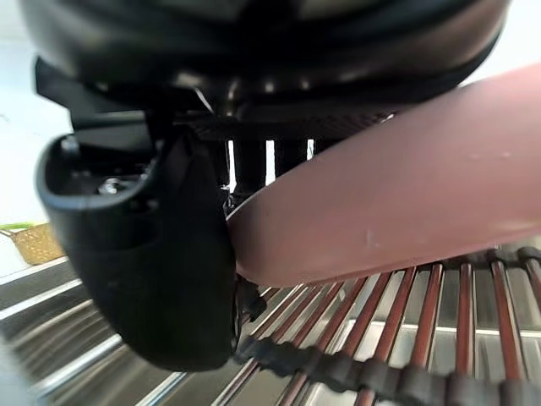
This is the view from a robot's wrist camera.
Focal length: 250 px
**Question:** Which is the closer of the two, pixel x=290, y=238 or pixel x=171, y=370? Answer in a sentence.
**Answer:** Between pixel x=171, y=370 and pixel x=290, y=238, the nearer to the camera turns out to be pixel x=171, y=370.

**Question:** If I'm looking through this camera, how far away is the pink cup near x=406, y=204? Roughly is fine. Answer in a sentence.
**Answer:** Seen from the camera, the pink cup near x=406, y=204 lies at a depth of 8 cm.

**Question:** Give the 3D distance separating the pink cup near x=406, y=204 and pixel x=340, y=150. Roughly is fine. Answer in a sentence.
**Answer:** The segment joining the pink cup near x=406, y=204 and pixel x=340, y=150 has a length of 3 cm.

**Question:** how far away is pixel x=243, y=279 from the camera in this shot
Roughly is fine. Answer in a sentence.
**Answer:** The camera is separated from pixel x=243, y=279 by 9 cm.

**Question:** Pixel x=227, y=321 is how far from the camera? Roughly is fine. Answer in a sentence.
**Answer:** As far as I can tell, pixel x=227, y=321 is 8 cm from the camera.

